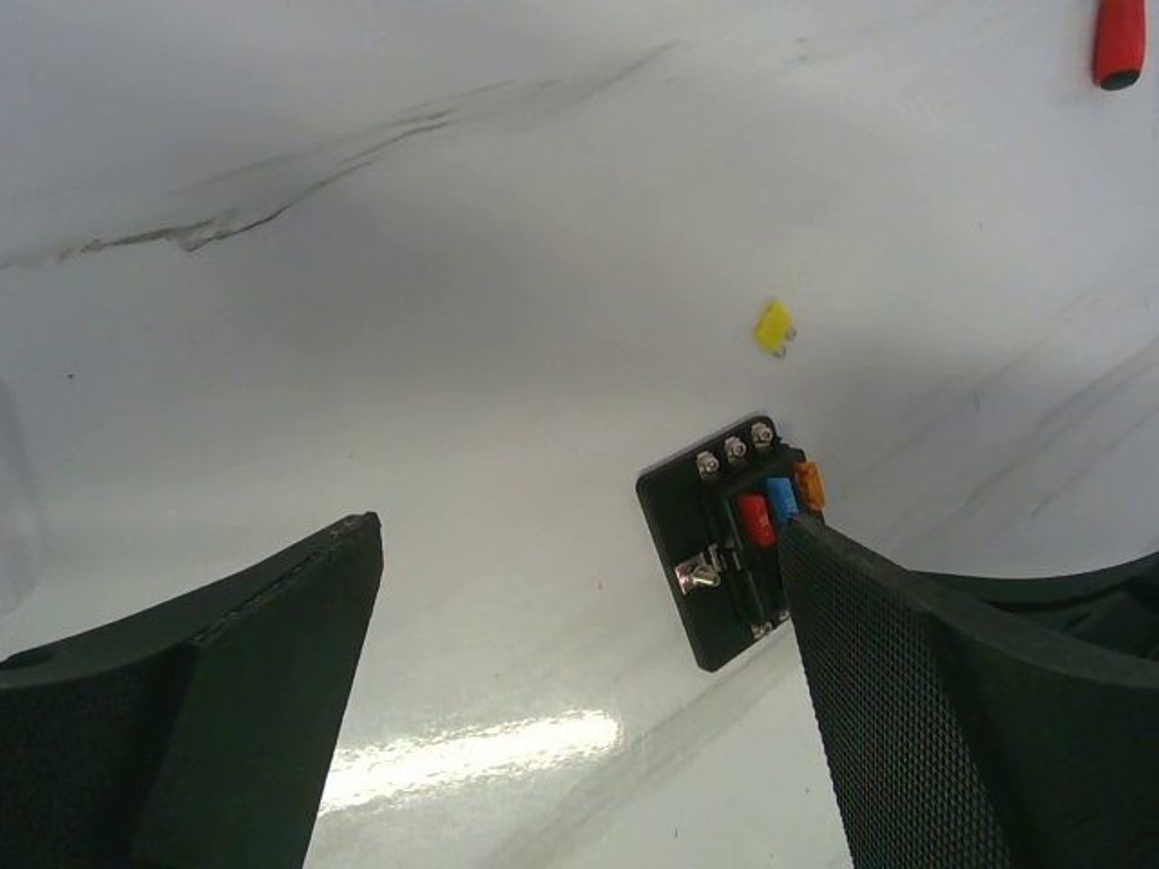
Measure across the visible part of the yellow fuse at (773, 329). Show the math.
Actual size ≈ 2.2 cm
Edge pixels: (764, 349), (785, 306)
Size in pixels = √((785 - 764)² + (349 - 306)²) = 48 px
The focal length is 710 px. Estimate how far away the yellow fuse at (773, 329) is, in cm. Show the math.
Depth = focal length · actual size / size in pixels = 710 · 2.2 / 48 = 32.5 cm
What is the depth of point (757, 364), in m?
0.301
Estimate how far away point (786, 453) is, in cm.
28.7
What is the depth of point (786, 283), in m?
0.308
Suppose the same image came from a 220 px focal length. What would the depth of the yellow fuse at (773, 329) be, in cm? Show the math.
Depth = focal length · actual size / size in pixels = 220 · 2.2 / 48 = 10.1 cm
